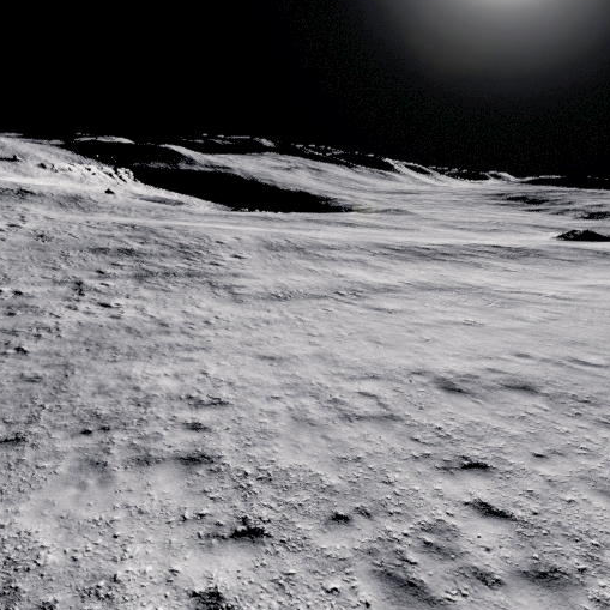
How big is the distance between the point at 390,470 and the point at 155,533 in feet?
12.7

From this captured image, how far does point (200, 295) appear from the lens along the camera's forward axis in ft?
67.1

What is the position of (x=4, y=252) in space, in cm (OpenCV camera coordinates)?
(-1982, -354, 2659)

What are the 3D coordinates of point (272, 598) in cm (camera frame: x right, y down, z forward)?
(-37, 354, 483)

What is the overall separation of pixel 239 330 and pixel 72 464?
8268 mm

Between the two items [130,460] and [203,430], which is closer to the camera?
[130,460]

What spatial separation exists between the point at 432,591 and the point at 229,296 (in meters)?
17.0

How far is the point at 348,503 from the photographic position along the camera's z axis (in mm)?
6243

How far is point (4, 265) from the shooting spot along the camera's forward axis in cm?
2401

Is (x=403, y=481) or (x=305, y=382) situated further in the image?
(x=305, y=382)

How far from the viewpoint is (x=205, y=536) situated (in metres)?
5.78

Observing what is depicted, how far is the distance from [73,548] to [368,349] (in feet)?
30.5

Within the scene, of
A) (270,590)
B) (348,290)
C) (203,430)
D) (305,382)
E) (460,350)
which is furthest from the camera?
(348,290)

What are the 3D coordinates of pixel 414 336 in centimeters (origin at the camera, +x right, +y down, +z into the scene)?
(415, 117, 1430)

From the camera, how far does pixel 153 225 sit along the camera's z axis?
40980mm

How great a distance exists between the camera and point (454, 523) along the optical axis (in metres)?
5.76

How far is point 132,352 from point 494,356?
11.8 m

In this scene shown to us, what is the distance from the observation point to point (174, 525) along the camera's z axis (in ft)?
19.7

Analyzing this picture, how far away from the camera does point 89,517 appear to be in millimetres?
6274

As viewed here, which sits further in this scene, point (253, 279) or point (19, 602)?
point (253, 279)

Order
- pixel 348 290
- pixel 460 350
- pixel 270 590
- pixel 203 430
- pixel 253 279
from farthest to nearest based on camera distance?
pixel 253 279
pixel 348 290
pixel 460 350
pixel 203 430
pixel 270 590

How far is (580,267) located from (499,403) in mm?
31655

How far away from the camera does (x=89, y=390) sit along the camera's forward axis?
1058 cm
